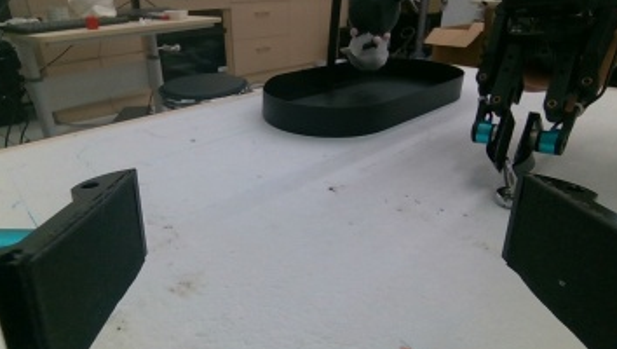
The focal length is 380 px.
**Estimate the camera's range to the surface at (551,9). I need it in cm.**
approx. 25.6 cm

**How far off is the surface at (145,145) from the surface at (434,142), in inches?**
approx. 10.6 in

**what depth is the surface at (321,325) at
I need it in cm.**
approx. 16.8 cm

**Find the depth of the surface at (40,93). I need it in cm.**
approx. 146.7 cm

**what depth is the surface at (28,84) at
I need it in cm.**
approx. 147.2 cm

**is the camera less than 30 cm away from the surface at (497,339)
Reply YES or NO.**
YES

